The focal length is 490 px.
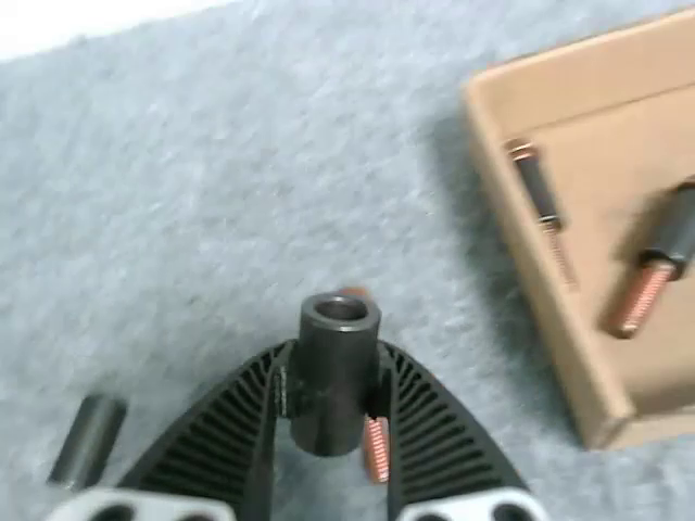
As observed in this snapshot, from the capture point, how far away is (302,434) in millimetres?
122

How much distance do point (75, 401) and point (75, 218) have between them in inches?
4.53

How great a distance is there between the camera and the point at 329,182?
0.818ft

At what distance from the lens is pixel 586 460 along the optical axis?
6.12 inches

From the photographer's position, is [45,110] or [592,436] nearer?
[592,436]

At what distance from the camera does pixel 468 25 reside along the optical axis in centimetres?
29.3

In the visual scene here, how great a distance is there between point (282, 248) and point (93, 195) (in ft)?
0.44

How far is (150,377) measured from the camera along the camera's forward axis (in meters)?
0.21

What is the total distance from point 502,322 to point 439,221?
56 millimetres

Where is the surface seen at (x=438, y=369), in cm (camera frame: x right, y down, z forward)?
(2.9, 4.0, 18.3)

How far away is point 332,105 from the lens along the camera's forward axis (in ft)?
0.93

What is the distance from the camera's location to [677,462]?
0.490 feet

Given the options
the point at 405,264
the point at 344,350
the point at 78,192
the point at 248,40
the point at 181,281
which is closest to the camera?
the point at 344,350

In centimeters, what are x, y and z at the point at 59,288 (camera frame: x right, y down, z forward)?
(-15.4, 1.4, 25.2)

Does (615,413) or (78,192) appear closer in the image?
(615,413)

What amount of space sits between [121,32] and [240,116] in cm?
17.9

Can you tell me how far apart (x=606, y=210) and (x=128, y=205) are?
242 millimetres

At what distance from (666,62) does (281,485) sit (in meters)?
0.23

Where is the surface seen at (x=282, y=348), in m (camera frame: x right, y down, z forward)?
(-0.019, 0.022, 0.122)

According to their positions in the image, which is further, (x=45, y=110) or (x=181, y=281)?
(x=45, y=110)

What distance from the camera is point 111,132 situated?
0.32 metres

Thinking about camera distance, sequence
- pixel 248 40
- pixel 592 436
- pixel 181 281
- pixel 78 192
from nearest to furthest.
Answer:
pixel 592 436 → pixel 181 281 → pixel 78 192 → pixel 248 40

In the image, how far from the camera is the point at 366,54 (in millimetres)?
301
